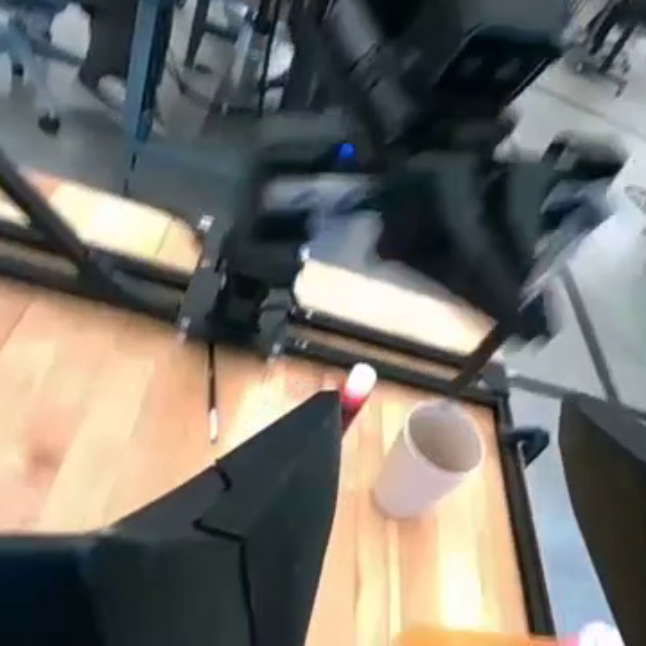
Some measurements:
length of the cup at [408, 485]: 13.8 cm
the cup at [408, 485] breadth: 7.0 cm
